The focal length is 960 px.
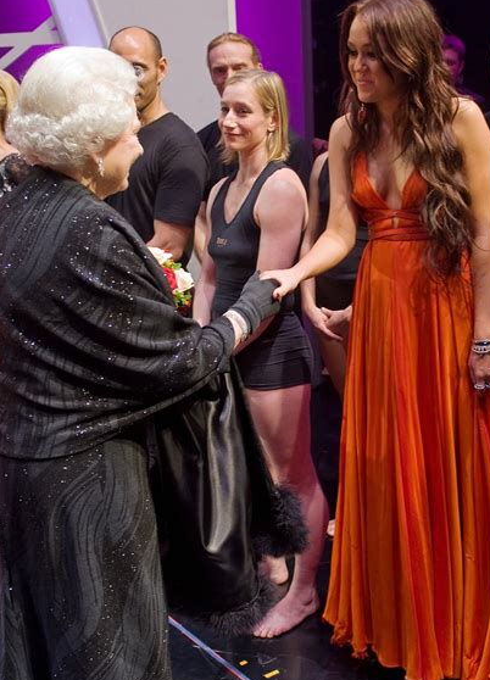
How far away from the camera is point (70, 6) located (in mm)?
5252

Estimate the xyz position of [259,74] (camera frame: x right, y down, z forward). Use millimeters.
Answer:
(45, -856, 3112)

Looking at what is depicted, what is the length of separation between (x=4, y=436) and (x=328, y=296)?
2.23 meters

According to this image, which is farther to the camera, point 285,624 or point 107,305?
point 285,624

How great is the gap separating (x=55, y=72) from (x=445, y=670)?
2.04m

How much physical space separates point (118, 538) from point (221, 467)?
321 millimetres

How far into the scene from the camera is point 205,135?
410 cm

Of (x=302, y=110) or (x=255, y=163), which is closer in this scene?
(x=255, y=163)

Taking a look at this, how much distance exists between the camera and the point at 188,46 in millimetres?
4912

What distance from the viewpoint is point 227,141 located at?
10.1 ft

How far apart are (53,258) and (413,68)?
4.21 feet

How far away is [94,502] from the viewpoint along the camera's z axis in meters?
1.92

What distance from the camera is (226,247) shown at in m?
3.08

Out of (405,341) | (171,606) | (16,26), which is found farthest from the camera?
(16,26)

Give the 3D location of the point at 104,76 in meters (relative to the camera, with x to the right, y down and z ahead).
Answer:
(-0.27, -0.52, 1.88)

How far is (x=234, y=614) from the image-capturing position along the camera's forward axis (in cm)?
222

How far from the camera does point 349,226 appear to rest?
2.96 meters

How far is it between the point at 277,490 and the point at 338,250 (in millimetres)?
911

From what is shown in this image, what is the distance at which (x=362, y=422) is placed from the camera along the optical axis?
293 centimetres

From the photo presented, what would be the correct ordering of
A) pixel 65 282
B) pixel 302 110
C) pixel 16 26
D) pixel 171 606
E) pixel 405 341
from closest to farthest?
pixel 65 282 < pixel 171 606 < pixel 405 341 < pixel 302 110 < pixel 16 26

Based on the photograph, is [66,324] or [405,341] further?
[405,341]

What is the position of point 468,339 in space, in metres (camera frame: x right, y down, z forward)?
(0.65, 0.00, 2.76)

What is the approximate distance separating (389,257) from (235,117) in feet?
2.31
